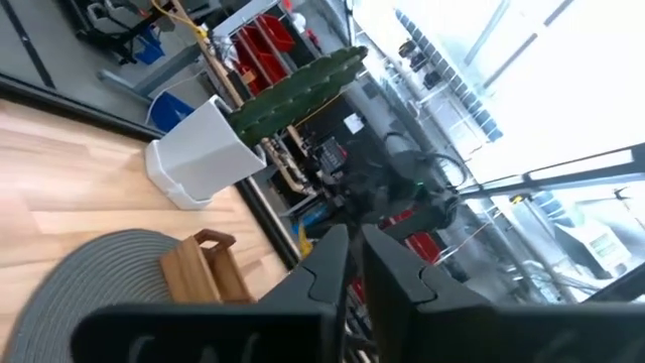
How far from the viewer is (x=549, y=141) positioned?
3.45 metres

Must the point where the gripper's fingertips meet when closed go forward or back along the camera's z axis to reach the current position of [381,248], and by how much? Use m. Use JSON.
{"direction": "back", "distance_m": 0.024}

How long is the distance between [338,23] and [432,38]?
169.8 cm

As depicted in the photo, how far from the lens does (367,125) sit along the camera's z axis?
5.06m

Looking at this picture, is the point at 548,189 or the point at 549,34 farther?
the point at 549,34

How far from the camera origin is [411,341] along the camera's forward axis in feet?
0.20

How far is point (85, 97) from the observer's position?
2.04 m

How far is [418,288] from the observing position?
2.53 inches

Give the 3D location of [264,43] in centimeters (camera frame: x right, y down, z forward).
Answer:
(-92.8, -215.2, 497.7)

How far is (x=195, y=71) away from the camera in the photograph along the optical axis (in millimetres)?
3791

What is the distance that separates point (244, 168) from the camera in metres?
0.50

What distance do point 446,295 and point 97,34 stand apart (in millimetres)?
3260

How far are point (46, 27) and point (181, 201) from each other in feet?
8.41

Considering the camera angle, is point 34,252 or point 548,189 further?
point 548,189

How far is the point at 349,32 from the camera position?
522.8 centimetres

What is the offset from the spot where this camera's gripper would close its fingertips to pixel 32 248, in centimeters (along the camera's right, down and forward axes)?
(-24.0, 3.1, 14.4)

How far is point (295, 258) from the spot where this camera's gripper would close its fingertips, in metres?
0.71

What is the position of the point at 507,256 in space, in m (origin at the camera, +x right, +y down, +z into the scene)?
(2.540, 1.004, 4.516)

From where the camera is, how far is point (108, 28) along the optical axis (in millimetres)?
2519

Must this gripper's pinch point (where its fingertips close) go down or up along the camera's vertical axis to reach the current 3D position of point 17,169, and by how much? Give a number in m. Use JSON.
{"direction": "up", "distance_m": 0.032}

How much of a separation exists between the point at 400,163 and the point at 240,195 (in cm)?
42.2

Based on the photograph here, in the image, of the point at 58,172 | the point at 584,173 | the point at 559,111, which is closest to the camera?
the point at 58,172

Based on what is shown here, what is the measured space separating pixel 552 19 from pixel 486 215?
2592 millimetres

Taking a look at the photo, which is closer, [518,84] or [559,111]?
[559,111]

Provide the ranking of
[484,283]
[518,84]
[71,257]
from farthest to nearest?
1. [484,283]
2. [518,84]
3. [71,257]

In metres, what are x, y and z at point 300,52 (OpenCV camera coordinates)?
(-0.381, -2.060, 5.101)

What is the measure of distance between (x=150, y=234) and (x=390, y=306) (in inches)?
15.37
